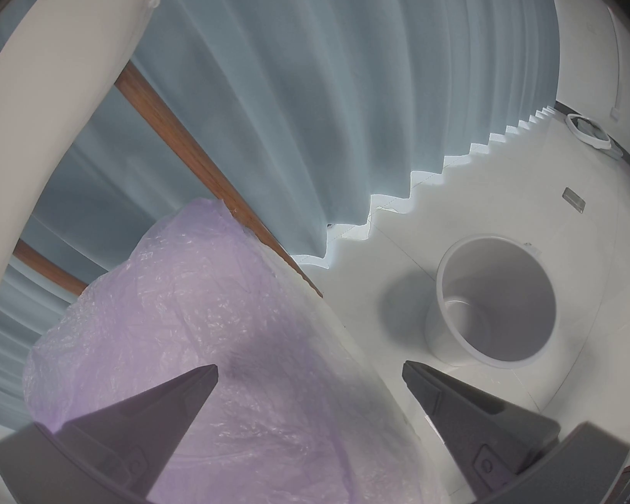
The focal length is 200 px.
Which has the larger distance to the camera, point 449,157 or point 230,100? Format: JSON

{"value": "point 449,157"}

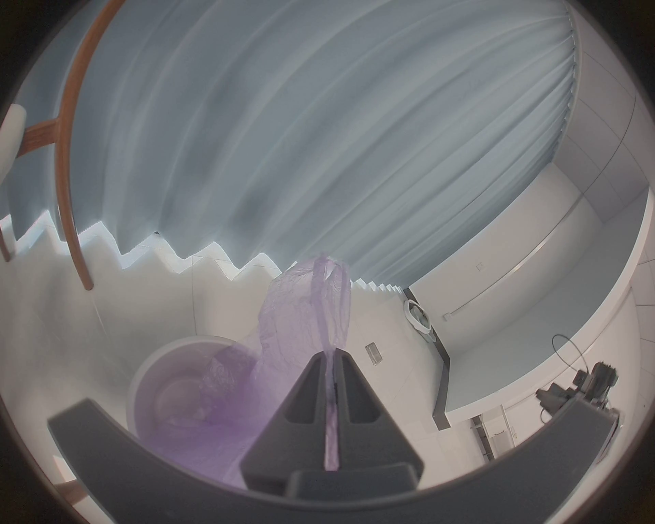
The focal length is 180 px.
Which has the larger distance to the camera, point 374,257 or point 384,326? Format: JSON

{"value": "point 384,326"}

